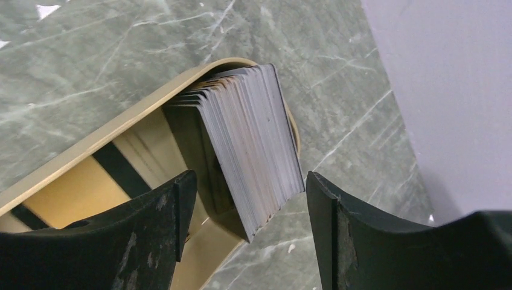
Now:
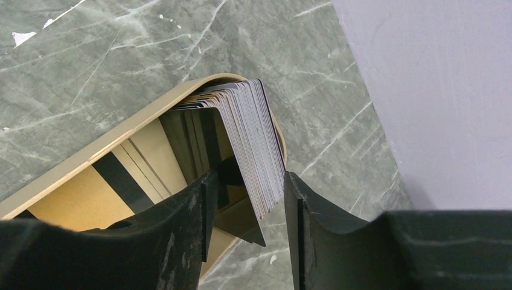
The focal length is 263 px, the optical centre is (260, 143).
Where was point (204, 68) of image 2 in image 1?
[226, 49]
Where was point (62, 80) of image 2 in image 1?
[85, 56]
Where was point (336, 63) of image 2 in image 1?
[357, 48]
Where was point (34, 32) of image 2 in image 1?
[58, 6]
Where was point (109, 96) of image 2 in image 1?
[132, 74]
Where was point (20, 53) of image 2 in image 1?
[44, 27]
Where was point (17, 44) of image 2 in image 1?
[41, 17]
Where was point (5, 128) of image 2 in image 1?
[31, 104]
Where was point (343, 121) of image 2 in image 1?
[363, 109]
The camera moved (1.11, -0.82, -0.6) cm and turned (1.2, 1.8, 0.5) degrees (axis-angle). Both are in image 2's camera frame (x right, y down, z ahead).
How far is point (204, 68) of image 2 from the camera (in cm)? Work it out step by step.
Same point in image 1: (226, 49)
Lens distortion: small
Without the rotation = (226, 49) rotated by (-1.2, -1.8, -0.5) degrees = (217, 55)
Disparity in x = 217 - 204 = 13 px
Pixels from centre = 217 - 260 = -43 px
Depth = (focal length × move right - pixels from centre × move ahead) / disparity = (263 × 1.11 - (-43) × (-0.6)) / 13 = (291.93 - 25.8) / 13 = 266.13 / 13 = 20.5 cm
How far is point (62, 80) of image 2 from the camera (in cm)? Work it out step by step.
Same point in image 1: (85, 56)
Lens distortion: small
Without the rotation = (85, 56) rotated by (-1.2, -1.8, -0.5) degrees = (73, 62)
Disparity in y = 62 - 80 = -18 px
Pixels from centre = 62 - 143 = -81 px
Depth = (focal length × move down - pixels from centre × move ahead) / disparity = (263 × (-0.82) - (-81) × (-0.6)) / (-18) = (-215.66 - 48.6) / (-18) = -264.26 / (-18) = 14.7 cm
